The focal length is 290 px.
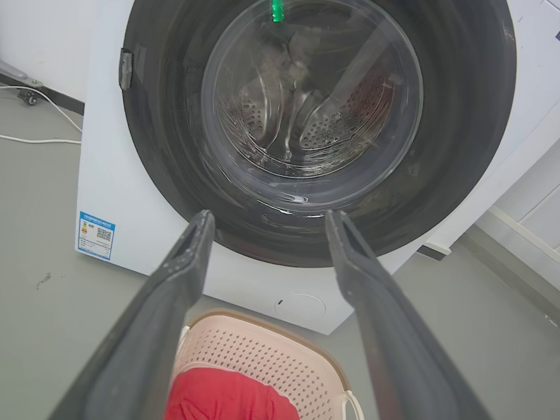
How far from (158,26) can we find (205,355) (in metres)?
0.551

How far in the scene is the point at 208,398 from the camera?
493mm

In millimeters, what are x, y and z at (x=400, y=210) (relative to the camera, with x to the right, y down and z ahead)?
(187, 0, 445)

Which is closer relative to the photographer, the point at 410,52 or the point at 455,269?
the point at 410,52

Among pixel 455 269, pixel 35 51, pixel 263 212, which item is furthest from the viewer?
pixel 455 269

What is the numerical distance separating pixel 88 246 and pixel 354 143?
1.916ft

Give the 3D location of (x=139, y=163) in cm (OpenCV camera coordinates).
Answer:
(-23.7, -7.9, 47.6)

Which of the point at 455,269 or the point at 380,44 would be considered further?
the point at 455,269

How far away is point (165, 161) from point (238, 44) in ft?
0.658

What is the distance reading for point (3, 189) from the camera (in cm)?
68.8

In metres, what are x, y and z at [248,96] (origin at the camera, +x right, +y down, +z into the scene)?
(-0.051, -0.184, 0.454)

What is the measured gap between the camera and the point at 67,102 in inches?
41.33

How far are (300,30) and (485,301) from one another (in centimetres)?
140.9

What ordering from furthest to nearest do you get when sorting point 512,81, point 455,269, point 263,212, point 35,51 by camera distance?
point 455,269 → point 35,51 → point 263,212 → point 512,81

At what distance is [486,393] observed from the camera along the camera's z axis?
0.809 metres

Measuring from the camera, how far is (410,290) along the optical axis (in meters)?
1.093

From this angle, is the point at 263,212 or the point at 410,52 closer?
the point at 410,52

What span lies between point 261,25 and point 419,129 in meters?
0.259

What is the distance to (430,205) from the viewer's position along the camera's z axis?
43.0 cm

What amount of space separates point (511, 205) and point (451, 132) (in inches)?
68.65

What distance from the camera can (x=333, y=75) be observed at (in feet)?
1.378

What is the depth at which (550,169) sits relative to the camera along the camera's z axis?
1.541 metres

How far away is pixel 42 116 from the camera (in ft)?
3.190
